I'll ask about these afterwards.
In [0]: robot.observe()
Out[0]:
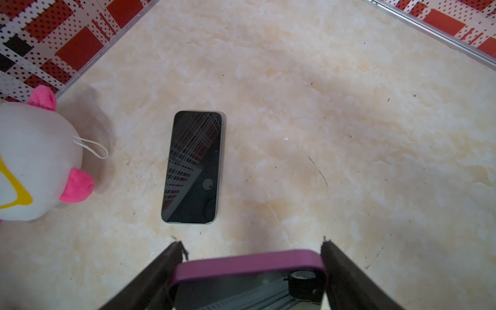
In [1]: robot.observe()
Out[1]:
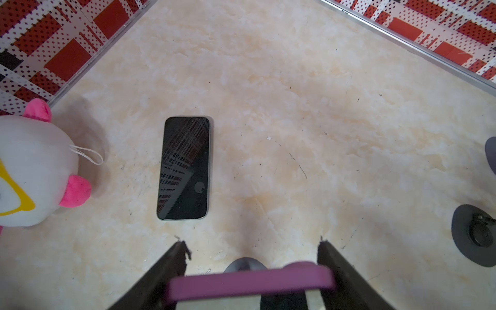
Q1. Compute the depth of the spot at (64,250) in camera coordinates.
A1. around 232 mm

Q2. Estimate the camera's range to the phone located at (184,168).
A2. around 263 mm

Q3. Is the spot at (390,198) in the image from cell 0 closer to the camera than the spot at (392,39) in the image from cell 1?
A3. yes

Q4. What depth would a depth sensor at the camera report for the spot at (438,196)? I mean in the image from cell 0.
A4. around 253 mm

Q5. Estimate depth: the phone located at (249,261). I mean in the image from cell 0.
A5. around 76 mm

